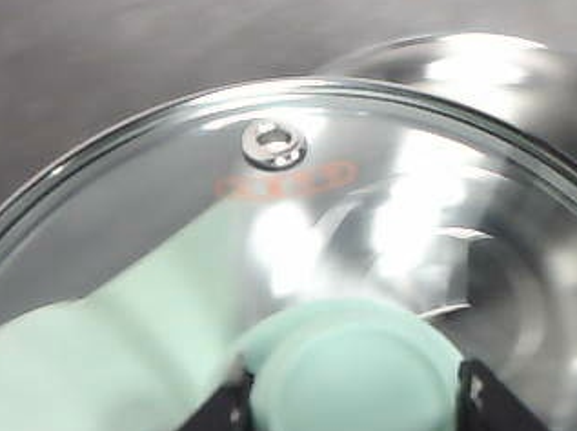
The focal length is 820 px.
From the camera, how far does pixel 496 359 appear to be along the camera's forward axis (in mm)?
166

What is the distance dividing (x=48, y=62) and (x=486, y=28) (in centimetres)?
22.8

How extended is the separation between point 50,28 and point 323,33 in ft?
0.448

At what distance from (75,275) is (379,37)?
29.9cm

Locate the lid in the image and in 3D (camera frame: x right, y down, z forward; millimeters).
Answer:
[310,360], at (3, 19, 110)

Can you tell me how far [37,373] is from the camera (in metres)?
0.163

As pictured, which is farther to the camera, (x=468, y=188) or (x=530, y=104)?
(x=530, y=104)

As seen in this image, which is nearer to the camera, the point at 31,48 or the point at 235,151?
the point at 235,151

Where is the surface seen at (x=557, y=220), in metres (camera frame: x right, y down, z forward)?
(0.057, 0.001, 0.170)

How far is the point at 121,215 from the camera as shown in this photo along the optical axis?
0.172 meters

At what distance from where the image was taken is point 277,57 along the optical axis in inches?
16.73

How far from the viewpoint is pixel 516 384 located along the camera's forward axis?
163 mm

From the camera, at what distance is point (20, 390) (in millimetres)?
161

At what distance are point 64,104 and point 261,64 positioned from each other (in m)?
0.097

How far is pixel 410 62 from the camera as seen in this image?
310mm

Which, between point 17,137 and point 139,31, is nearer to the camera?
point 17,137

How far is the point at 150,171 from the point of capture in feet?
0.570

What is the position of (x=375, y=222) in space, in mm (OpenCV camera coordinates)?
(19, 2, 180)
